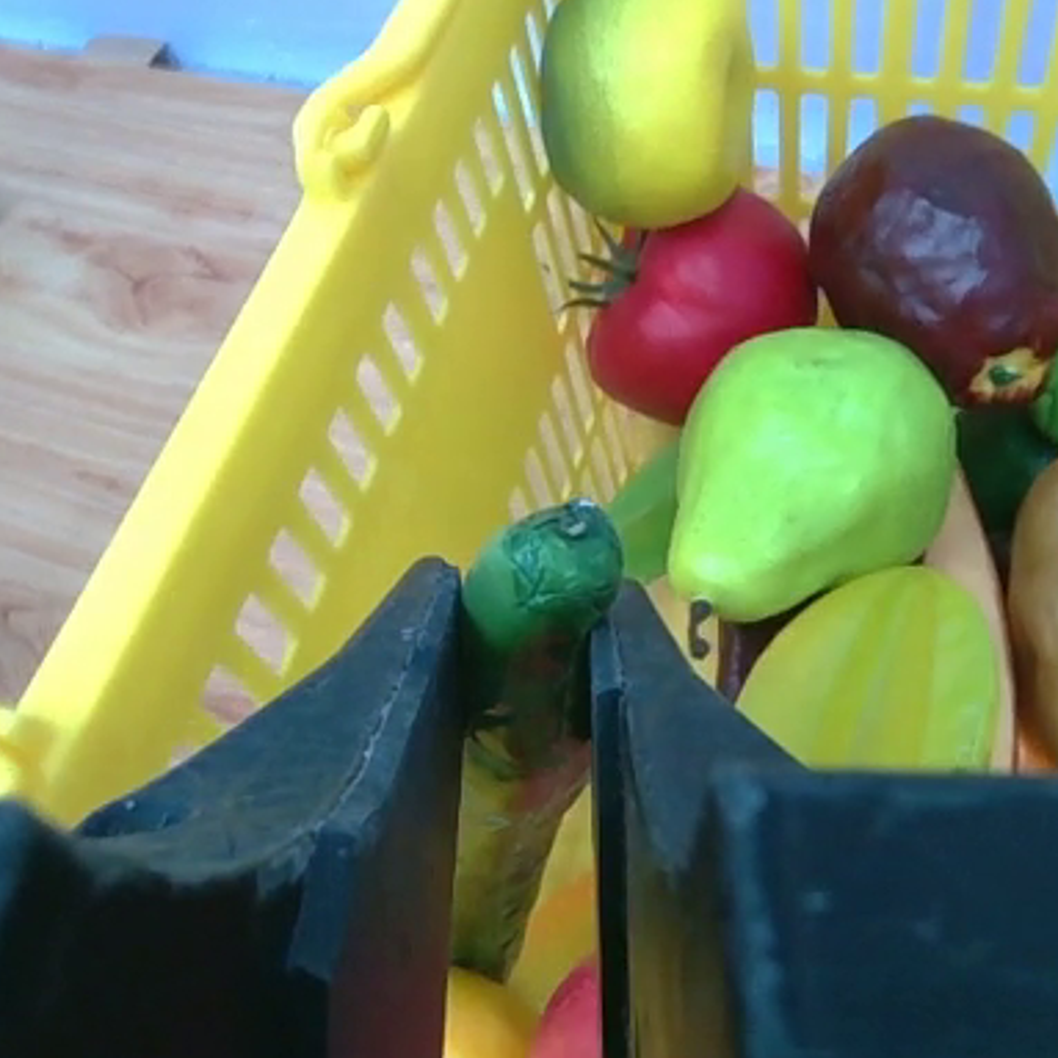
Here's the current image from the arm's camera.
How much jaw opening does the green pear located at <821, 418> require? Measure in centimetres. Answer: Somewhere near 6.8 cm.
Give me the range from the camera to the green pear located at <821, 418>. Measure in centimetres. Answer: The depth is 29.1 cm.
